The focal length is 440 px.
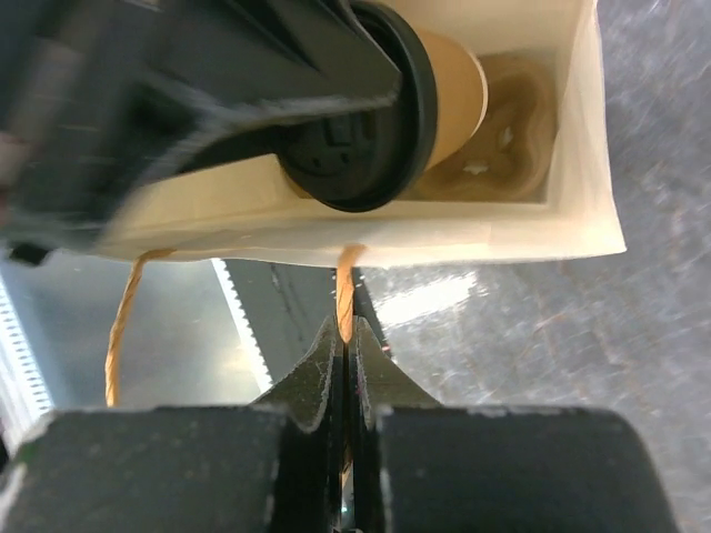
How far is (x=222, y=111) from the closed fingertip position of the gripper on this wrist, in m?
0.08

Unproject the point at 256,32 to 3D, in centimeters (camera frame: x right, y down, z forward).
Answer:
(-2.6, -6.4, 11.7)

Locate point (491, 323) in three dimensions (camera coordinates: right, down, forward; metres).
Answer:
(0.121, 0.049, 0.382)

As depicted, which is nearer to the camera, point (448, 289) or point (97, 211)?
point (97, 211)

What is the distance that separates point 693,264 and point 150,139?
0.38 m

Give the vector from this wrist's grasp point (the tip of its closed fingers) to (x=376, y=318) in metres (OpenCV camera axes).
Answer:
(0.024, 0.028, 0.270)

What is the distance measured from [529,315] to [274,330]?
248 mm

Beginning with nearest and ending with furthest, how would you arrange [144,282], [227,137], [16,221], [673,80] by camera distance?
[16,221] < [227,137] < [673,80] < [144,282]

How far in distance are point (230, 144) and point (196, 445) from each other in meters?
0.18

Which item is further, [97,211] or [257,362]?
[257,362]

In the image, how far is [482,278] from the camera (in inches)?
14.88

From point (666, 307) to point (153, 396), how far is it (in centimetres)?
54.0

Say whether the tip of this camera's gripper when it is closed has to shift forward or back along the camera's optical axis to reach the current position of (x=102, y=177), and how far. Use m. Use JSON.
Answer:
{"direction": "back", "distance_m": 0.066}

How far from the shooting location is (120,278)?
515mm

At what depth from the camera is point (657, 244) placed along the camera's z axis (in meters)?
0.33

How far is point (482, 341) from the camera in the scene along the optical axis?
0.39 meters

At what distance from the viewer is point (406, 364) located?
0.41 metres

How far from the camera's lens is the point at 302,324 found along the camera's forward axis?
44.3 centimetres

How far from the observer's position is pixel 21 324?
1.943ft

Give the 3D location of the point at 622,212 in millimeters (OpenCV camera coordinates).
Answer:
(209, -43, 335)

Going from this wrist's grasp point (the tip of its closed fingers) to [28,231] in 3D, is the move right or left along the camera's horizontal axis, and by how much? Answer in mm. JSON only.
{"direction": "left", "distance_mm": 57}

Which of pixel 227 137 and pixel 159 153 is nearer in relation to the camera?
pixel 159 153

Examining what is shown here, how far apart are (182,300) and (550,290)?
38.1cm

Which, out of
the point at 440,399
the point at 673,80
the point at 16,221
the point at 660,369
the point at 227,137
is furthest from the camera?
the point at 440,399

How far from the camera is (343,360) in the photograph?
109 millimetres

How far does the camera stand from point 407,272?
1.314ft

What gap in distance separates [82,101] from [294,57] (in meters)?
0.07
